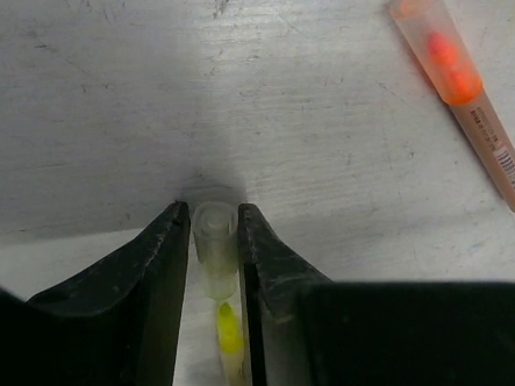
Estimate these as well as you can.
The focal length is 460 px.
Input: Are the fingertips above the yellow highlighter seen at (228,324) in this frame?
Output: yes
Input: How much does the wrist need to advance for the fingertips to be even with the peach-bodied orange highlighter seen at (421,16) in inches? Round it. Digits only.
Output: 1
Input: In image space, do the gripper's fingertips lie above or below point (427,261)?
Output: above
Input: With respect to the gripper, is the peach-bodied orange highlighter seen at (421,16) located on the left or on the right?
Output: right
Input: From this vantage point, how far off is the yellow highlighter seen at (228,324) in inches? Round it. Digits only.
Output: 7
